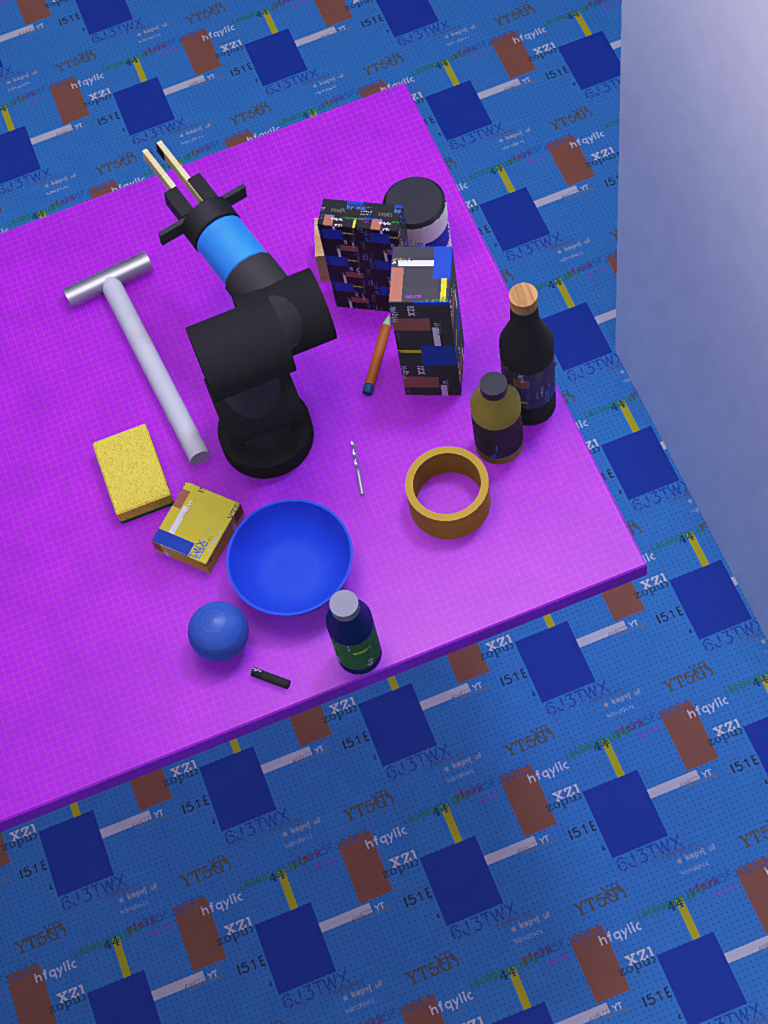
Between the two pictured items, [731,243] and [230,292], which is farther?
[731,243]

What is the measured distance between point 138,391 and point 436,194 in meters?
0.423

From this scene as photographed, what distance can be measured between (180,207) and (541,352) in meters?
0.434

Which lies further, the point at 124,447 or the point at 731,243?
the point at 731,243

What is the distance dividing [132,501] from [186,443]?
0.094 meters

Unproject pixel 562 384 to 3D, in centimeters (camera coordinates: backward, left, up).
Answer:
(-315.1, -30.8, 22.0)

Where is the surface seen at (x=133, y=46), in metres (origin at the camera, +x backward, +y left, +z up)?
(-3.582, 0.491, 0.912)

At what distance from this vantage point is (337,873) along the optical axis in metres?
2.815

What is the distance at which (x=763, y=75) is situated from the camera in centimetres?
199.3

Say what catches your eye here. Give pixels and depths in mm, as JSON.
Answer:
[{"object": "box", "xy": [361, 250], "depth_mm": 2082}, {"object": "bottle", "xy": [496, 419], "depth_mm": 1999}]

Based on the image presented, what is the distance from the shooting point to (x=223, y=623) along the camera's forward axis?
1.966m

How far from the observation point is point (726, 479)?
2780 mm

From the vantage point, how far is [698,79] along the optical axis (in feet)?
7.238

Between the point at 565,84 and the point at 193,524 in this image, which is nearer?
the point at 193,524

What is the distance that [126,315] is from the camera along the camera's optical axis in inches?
86.60

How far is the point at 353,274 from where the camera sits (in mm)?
2131

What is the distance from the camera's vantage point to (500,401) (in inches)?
78.24

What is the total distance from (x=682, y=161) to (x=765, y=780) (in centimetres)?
98.6
